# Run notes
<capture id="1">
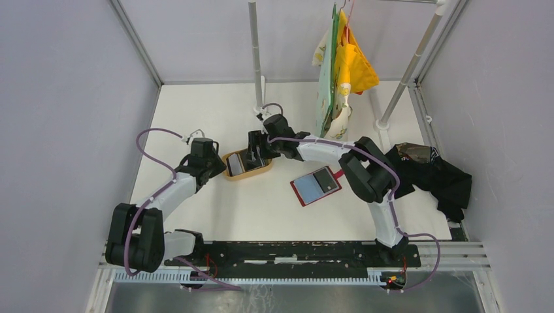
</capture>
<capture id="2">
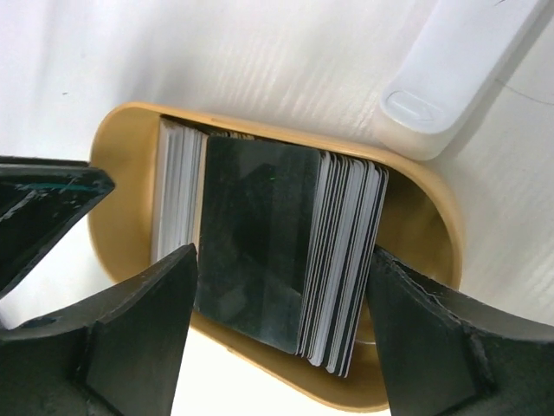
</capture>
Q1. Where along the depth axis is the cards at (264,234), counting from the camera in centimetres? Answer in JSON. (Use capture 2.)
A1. {"value_cm": 15.3}

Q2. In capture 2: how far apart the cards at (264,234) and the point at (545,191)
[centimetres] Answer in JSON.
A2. {"value_cm": 10.7}

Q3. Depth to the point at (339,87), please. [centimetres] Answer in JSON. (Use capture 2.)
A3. {"value_cm": 17.0}

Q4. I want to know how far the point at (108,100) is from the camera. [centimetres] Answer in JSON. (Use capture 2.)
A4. {"value_cm": 25.6}

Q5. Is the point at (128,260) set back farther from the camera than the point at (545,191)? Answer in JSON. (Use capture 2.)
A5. {"value": true}

